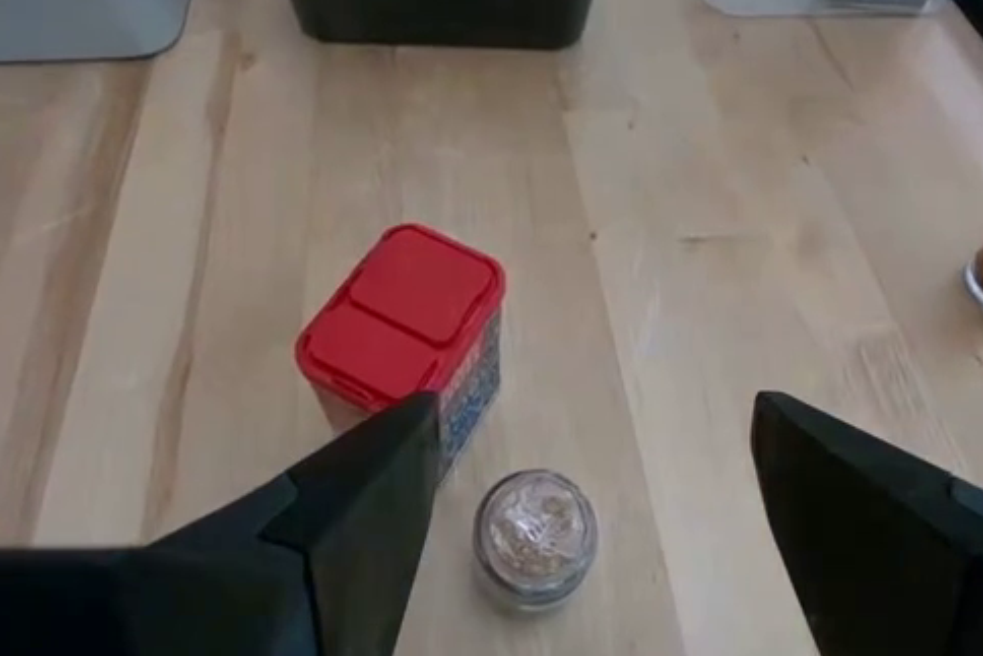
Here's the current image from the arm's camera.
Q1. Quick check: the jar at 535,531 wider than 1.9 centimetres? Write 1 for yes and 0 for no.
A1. 1

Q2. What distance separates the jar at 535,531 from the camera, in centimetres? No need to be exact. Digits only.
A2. 20

